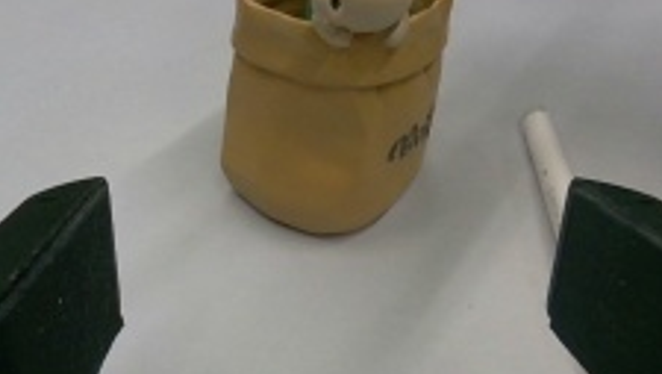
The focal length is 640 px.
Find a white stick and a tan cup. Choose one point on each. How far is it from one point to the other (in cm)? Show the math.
White stick: at (548, 163), depth ≈ 25.6 cm
Tan cup: at (328, 107), depth ≈ 20.0 cm
Difference in the image plane ≈ 9.3 cm
Depth difference = 25.6 - 20.0 = 5.6 cm
Straight-line distance = √(difference in the image plane² + depth difference²) = √(9.3² + 5.6²) = 10.9 cm
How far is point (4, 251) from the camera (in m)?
0.08
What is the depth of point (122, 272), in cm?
22.1
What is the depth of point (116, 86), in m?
0.31
